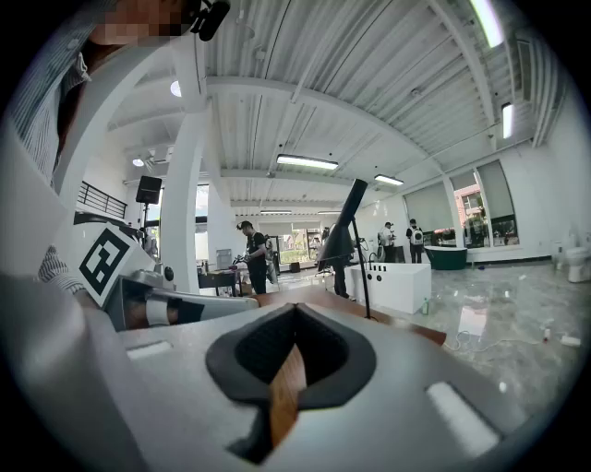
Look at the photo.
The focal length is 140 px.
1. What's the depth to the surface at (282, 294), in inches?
Roughly 39.5 inches from the viewpoint.
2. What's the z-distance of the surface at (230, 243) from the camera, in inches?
217.6 inches.
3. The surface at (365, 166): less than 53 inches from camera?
No
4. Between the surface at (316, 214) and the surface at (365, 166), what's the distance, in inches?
Close to 113.2 inches.
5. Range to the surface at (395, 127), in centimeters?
Its depth is about 178.1 centimeters.
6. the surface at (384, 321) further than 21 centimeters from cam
Yes
